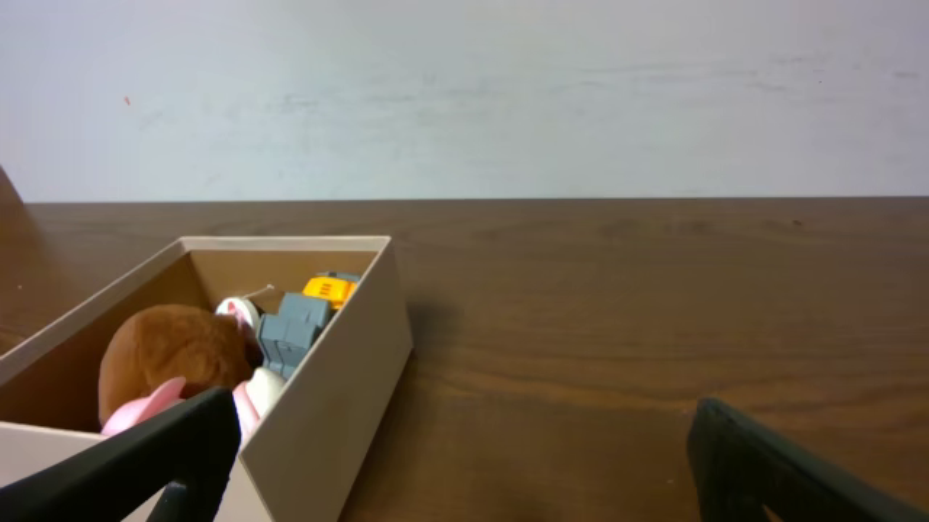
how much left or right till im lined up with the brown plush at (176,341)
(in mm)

The side-to-side move that centers the gripper on the brown plush at (176,341) is 175 mm left.

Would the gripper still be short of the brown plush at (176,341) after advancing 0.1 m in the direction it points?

Yep

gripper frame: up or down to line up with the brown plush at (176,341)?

In the gripper frame, pointing straight at the brown plush at (176,341) requires the gripper to move down.

